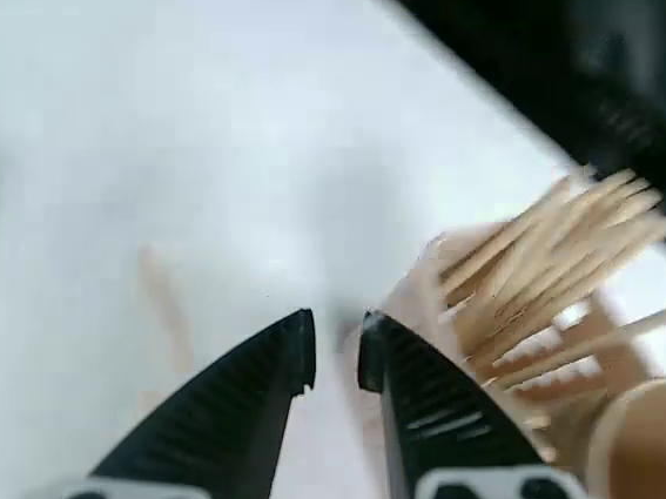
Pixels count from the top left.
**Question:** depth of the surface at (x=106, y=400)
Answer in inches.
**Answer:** Approximately 11.4 in

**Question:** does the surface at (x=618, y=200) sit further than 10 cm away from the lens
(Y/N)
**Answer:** Y

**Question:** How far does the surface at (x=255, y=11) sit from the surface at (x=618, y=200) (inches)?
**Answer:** Approximately 13.7 in

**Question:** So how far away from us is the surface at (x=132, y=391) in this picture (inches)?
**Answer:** Approximately 11.6 in

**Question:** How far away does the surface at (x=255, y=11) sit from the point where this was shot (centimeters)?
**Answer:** Approximately 44.0 cm

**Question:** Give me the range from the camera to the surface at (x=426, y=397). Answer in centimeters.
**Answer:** Approximately 10.3 cm

